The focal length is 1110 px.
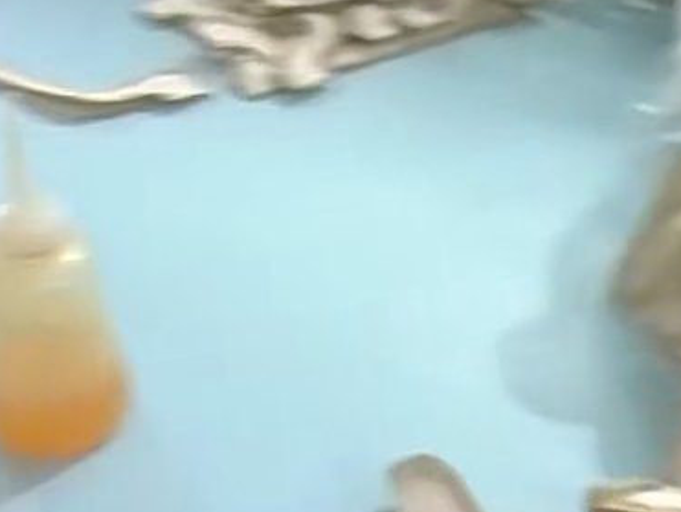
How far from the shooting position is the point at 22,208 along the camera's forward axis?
0.476 meters

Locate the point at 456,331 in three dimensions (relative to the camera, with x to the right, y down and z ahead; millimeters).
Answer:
(61, 40, 588)

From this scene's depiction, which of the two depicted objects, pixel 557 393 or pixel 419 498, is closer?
pixel 419 498

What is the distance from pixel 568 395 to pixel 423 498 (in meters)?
0.125

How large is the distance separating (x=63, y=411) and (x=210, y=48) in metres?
0.384

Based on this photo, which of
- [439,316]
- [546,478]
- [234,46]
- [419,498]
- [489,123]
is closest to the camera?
[419,498]

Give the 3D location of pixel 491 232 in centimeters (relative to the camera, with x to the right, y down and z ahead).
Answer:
(8.7, -1.4, 64.3)

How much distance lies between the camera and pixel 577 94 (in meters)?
0.758

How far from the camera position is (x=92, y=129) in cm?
73.1

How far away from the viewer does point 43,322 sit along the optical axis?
0.489 metres

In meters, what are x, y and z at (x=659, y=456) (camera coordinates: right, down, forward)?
(0.150, 0.094, 0.522)

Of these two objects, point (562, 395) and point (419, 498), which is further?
point (562, 395)

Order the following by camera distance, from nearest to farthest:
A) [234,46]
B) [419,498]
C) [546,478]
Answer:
1. [419,498]
2. [546,478]
3. [234,46]

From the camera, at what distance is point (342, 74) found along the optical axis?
803 mm

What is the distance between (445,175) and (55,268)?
280mm

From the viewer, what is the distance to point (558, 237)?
638mm

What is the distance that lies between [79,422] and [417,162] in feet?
0.937

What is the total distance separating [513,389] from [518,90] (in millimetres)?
282

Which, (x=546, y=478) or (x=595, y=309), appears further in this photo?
(x=595, y=309)

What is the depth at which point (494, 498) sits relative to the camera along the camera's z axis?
508 mm

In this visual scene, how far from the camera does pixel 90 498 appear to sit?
19.67 inches

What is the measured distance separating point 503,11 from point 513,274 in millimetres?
339

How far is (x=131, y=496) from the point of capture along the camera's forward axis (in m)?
0.499
